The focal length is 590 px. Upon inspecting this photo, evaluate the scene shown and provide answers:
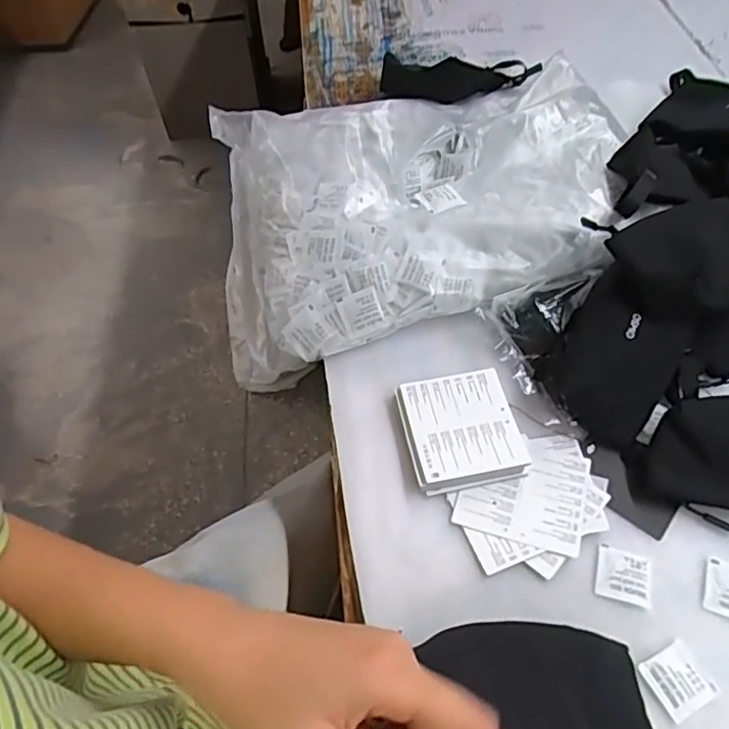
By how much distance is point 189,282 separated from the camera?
172.1 cm

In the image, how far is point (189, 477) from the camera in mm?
1329

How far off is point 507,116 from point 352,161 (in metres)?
0.196

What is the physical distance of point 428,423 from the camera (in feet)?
1.703

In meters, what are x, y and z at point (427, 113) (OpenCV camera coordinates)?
(0.075, -0.298, 0.705)

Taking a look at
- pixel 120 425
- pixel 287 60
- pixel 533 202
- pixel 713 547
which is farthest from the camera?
pixel 287 60

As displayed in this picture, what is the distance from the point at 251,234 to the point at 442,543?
389mm

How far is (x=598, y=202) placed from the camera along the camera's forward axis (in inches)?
23.22

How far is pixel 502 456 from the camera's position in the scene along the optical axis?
19.44 inches

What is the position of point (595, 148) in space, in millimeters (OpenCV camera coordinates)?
(252, -236, 646)

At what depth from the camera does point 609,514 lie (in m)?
0.478

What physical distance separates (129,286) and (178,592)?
160.9 centimetres

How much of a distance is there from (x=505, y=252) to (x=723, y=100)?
15.27 inches

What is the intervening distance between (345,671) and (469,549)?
0.849 feet

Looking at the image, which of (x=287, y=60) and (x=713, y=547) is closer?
(x=713, y=547)

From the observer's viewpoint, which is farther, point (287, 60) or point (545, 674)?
point (287, 60)

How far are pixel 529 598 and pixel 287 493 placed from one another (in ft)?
0.852

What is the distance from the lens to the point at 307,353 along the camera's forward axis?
0.576 meters

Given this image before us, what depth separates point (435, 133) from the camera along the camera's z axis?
26.00 inches

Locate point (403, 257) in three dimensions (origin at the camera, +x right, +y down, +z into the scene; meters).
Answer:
(0.038, -0.102, 0.567)

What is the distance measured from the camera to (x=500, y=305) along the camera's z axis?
0.578 metres

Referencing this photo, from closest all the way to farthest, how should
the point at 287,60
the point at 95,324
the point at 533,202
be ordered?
1. the point at 533,202
2. the point at 95,324
3. the point at 287,60

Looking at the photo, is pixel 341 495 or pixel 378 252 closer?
pixel 341 495
